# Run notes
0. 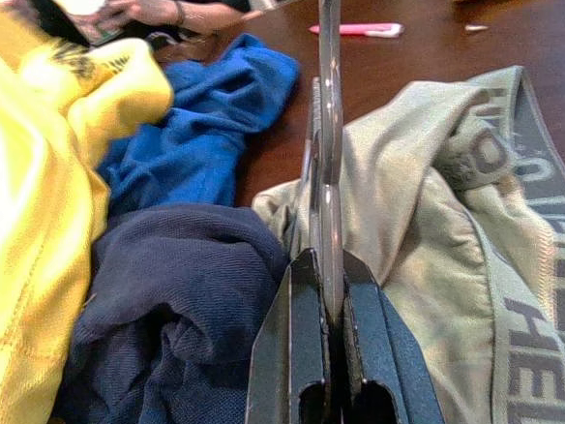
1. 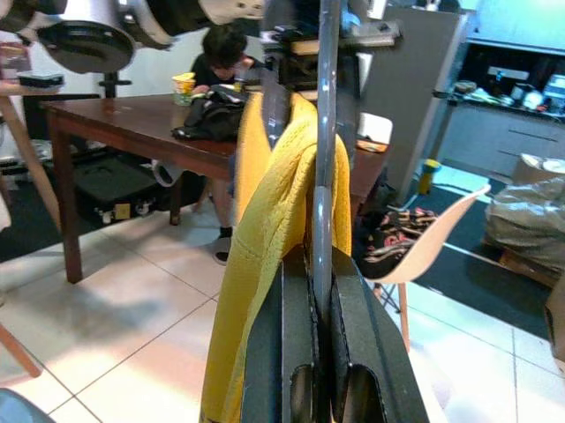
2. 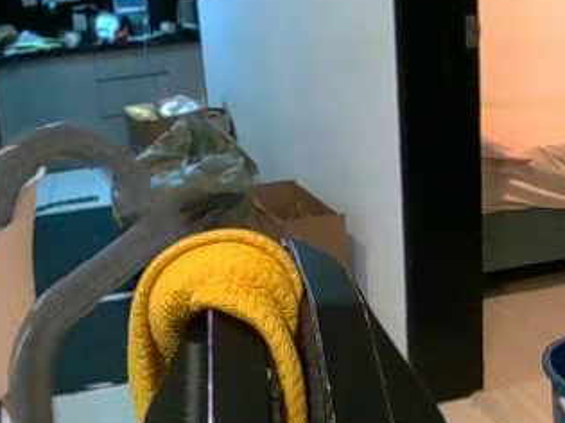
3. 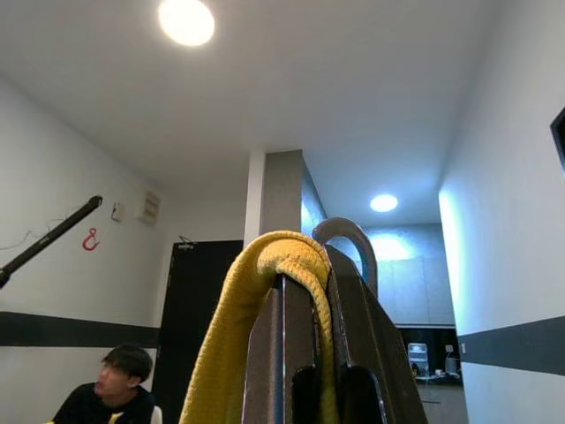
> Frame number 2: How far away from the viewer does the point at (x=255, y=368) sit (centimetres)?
About 7.8 centimetres
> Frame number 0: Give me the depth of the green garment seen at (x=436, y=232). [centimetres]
About 14.6 centimetres
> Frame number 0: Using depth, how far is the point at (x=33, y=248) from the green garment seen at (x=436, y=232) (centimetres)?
About 16.9 centimetres
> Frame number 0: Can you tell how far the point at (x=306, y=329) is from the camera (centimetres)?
About 7.3 centimetres
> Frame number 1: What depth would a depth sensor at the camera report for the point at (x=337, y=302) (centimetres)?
About 7.7 centimetres
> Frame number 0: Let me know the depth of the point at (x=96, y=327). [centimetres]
About 15.0 centimetres
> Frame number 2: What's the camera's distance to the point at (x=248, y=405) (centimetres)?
About 7.4 centimetres
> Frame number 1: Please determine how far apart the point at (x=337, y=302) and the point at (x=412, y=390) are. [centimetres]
About 2.2 centimetres
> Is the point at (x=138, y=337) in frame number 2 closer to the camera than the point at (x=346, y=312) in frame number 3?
No
